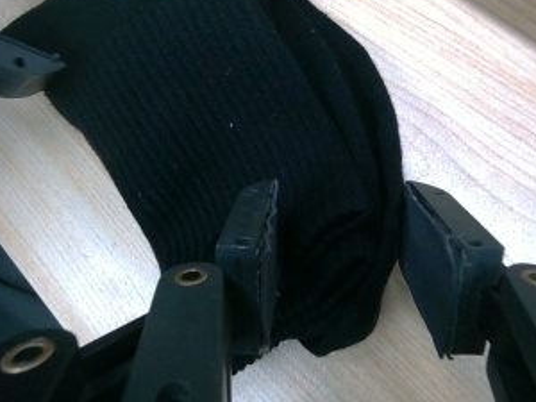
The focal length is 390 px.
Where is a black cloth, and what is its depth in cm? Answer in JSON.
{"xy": [218, 92], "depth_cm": 11.3}
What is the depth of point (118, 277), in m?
0.15
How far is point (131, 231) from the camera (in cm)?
14.8
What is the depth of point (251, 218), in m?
0.08
